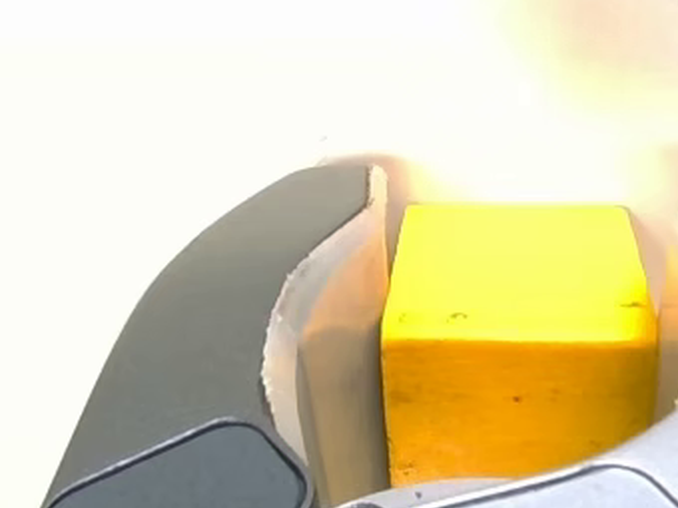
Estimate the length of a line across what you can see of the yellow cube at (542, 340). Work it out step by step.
Physical size ≈ 3.8 cm
Opposite edges: (381, 346), (654, 336)
Size in the image = sqrt((654 - 381)^2 + (346 - 336)^2) = 273 px
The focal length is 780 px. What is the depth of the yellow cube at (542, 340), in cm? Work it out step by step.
Depth = focal length * physical size / size in the image = 780 * 3.8 / 273 = 10.9 cm
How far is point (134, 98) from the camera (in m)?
0.143
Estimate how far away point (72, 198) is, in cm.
15.7
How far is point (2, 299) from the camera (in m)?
0.172
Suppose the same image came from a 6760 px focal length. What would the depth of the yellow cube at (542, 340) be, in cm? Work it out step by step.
Depth = focal length * physical size / size in the image = 6760 * 3.8 / 273 = 94.1 cm
